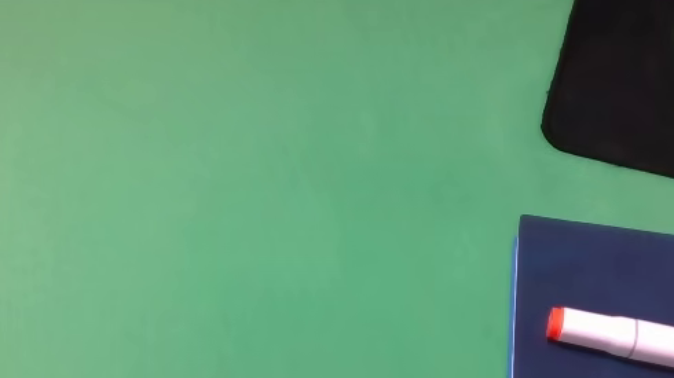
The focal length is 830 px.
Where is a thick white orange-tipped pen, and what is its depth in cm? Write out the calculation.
Position in the image: (641, 341)
Endpoints: (664, 366), (673, 327)
Size in pixels = sqrt((673 - 664)^2 + (366 - 327)^2) = 40 px
Actual size ≈ 1.8 cm
Distance = focal length * actual size / size in pixels = 830 * 1.8 / 40 = 37.4 cm
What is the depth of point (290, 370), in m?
0.389
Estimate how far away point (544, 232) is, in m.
0.416
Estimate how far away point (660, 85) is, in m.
0.491
